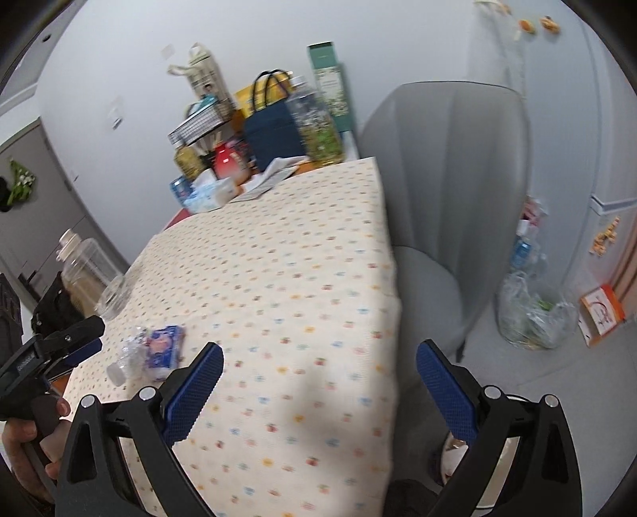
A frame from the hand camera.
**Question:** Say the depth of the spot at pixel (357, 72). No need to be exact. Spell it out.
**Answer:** Sixty-six centimetres

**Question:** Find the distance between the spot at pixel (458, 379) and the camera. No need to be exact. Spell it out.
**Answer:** Seven centimetres

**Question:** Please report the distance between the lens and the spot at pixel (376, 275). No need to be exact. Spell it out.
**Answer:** Twenty-six centimetres

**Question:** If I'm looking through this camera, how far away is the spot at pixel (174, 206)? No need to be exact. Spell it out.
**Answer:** One hundred thirteen centimetres

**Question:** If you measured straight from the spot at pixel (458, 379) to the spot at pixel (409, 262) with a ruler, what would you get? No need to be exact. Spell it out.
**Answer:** Sixty-one centimetres

